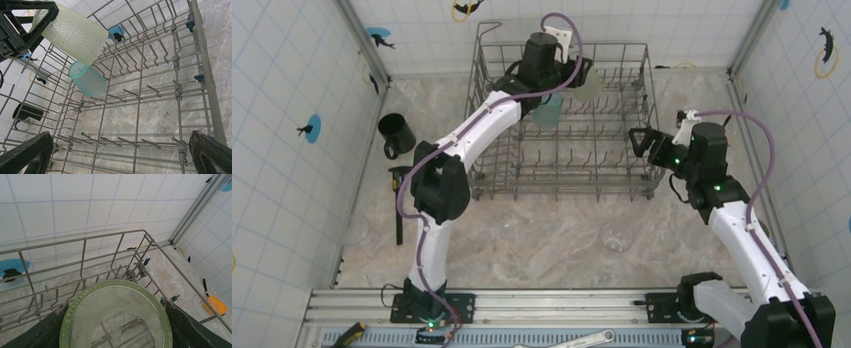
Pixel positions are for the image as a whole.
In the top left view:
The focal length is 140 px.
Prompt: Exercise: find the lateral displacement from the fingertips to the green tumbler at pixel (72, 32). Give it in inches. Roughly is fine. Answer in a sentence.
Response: I need to move sideways to line up with the green tumbler at pixel (72, 32), and the move is 3 inches to the left.

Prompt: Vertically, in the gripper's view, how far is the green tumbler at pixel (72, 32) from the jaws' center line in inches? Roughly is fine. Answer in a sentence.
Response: To line the gripper up with the green tumbler at pixel (72, 32) in its own frame, it must move 2 inches up.

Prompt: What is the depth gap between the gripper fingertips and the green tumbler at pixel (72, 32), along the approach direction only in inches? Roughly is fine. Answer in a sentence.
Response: Measured along the approach axis, the fingertips are short of the green tumbler at pixel (72, 32) by 7 inches.

